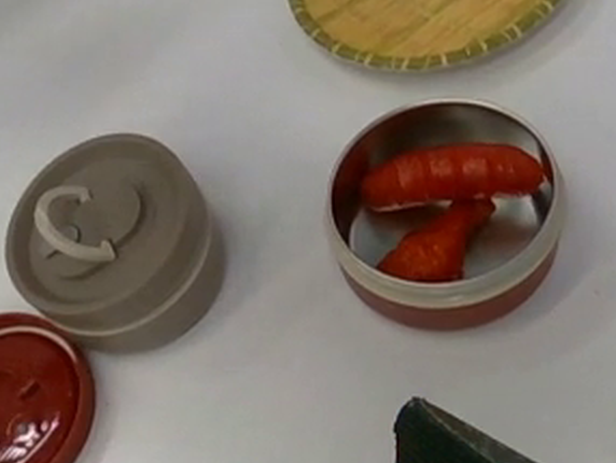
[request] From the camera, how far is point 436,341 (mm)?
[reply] 454 millimeters
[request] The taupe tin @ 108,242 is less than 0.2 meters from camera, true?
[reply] nope
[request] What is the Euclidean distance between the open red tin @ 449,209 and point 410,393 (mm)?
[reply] 98 millimeters
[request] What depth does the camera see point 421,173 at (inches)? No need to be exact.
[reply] 18 inches
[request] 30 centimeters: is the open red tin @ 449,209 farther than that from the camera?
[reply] yep
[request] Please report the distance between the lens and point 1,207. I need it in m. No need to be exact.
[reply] 0.56 meters
